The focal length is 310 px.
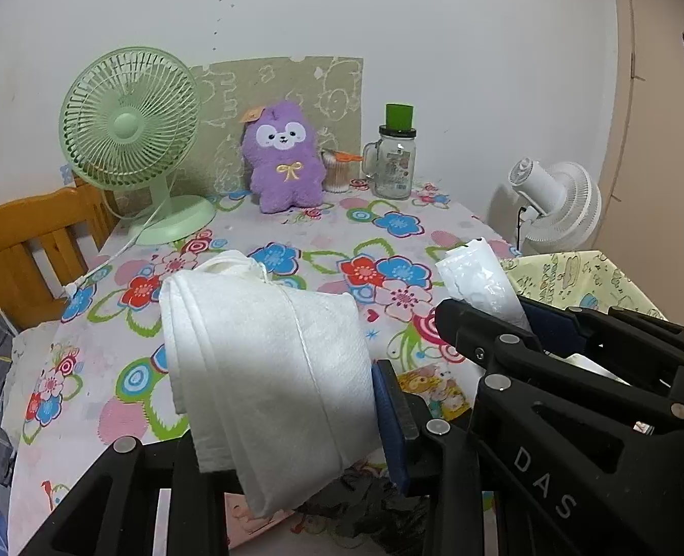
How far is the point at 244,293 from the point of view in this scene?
8.1 cm

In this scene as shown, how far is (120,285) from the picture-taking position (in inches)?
14.27

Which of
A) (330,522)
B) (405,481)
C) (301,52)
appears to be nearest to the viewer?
(405,481)

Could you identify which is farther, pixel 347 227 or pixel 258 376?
pixel 347 227

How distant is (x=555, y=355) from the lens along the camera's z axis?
0.12 m

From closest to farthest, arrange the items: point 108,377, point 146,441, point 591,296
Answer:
point 146,441
point 108,377
point 591,296

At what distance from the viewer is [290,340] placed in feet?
0.28

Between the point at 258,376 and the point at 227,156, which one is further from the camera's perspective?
the point at 227,156

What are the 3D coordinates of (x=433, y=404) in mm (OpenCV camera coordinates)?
(73, 98, 224)

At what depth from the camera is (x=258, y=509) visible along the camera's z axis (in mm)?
59

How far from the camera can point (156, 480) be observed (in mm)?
59

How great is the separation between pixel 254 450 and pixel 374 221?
481 millimetres

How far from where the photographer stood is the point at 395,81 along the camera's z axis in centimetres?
59.0

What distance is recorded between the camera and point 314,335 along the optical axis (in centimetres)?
9.3

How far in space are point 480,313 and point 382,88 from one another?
0.64 m

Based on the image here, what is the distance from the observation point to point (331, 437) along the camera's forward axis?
8.2cm

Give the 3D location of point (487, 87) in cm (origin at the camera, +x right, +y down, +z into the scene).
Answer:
(38.5, -49.4, 64.2)

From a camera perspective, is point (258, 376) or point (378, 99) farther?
point (378, 99)

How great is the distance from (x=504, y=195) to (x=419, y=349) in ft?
2.56

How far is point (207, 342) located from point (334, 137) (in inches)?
25.58

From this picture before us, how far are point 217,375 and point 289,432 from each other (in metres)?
0.02

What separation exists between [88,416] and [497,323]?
0.33m

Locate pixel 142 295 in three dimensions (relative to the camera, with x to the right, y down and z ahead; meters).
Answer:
(-0.261, 0.022, 0.350)
